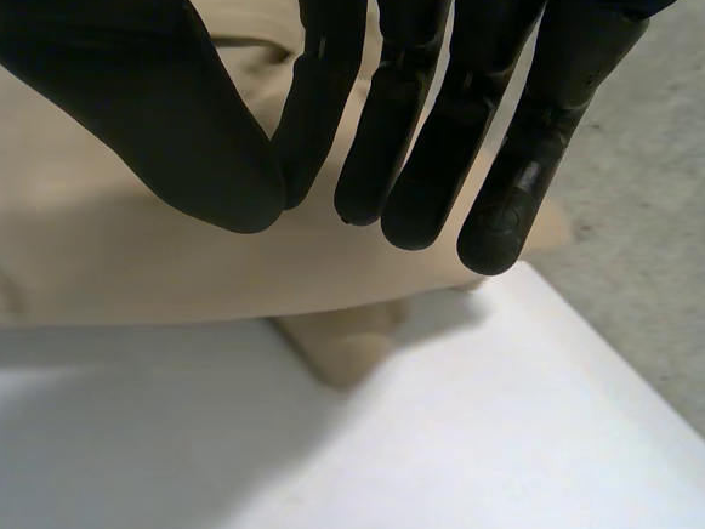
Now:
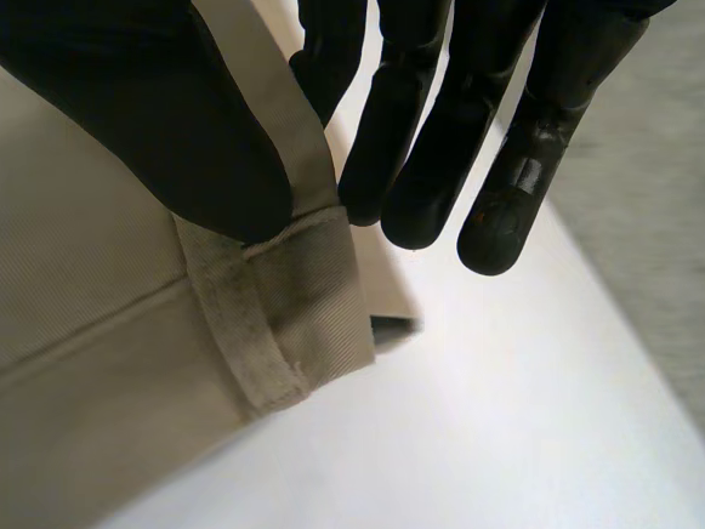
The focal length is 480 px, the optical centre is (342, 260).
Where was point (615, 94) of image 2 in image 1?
out of view
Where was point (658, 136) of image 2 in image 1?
out of view
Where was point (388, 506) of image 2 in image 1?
[627, 518]
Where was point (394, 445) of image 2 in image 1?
[607, 443]
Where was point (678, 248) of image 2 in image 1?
out of view
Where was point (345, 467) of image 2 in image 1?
[568, 474]
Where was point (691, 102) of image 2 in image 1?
out of view
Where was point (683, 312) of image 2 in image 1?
out of view
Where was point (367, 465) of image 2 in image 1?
[588, 469]
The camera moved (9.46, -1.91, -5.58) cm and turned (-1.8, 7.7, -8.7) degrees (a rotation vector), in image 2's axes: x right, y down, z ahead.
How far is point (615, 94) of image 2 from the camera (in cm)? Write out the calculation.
Same point in image 1: out of view, so can't triangulate
Estimated depth ~ 54.9 cm
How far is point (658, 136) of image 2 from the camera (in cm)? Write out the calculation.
Same point in image 1: out of view, so can't triangulate
Estimated depth ~ 53.7 cm
